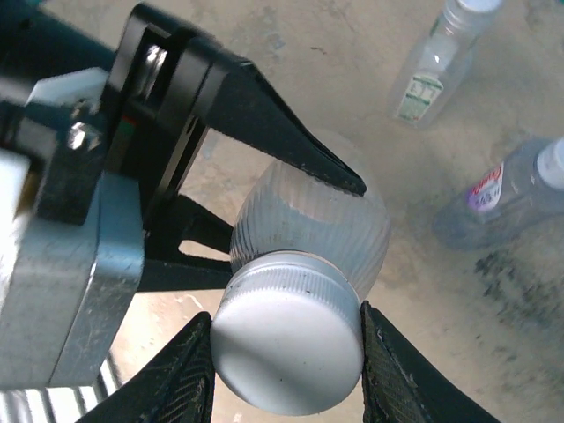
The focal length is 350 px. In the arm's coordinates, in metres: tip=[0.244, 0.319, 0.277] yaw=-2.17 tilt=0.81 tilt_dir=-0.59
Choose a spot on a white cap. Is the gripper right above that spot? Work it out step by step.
White cap: at (286, 330)
Where the gripper would land: (287, 327)
Error right in the image ≈ -0.001 m
Error up in the image ≈ -0.001 m
Image right, in the arm's axes = (cos(yaw), sin(yaw)) = (cos(-2.17), sin(-2.17)) = (-0.564, -0.826)
Image up, in the arm's axes = (-sin(yaw), cos(yaw)) = (0.826, -0.564)
Move = error right × image right + error up × image up = -0.001 × (-0.564, -0.826) + (-0.001) × (0.826, -0.564) = (0.000, 0.001) m
Goal = tip + move = (0.244, 0.319) + (0.000, 0.001) = (0.244, 0.320) m
Length of the move = √(0.000² + 0.001²) = 0.001 m
Lined up (within 0.02 m)? 0.001 < 0.02, so yes
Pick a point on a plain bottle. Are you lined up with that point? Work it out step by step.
Plain bottle: at (435, 66)
Where the gripper would land: (287, 327)
Error right in the image ≈ 0.139 m
Error up in the image ≈ 0.232 m
Image right, in the arm's axes = (cos(yaw), sin(yaw)) = (cos(-2.17), sin(-2.17)) = (-0.564, -0.826)
Image up, in the arm's axes = (-sin(yaw), cos(yaw)) = (0.826, -0.564)
Move = error right × image right + error up × image up = 0.139 × (-0.564, -0.826) + 0.232 × (0.826, -0.564) = (0.113, -0.246) m
Goal = tip + move = (0.244, 0.319) + (0.113, -0.246) = (0.357, 0.073) m
Length of the move = √(0.113² + (-0.246)²) = 0.271 m
Lined up (within 0.02 m)? 0.271 ≥ 0.02, so no
